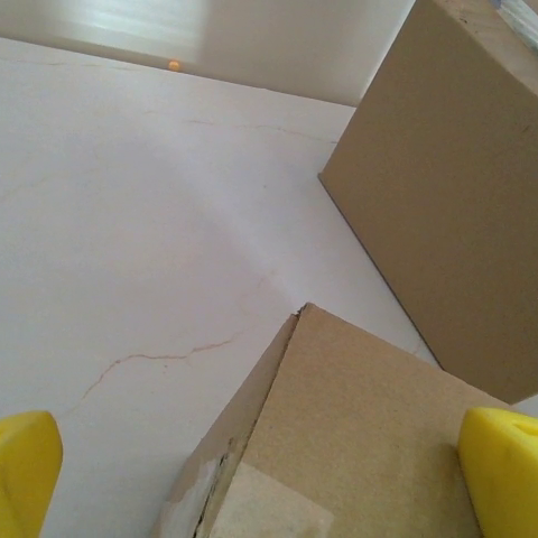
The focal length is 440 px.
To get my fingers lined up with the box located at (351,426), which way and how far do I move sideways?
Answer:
1.9 cm to the right or so.
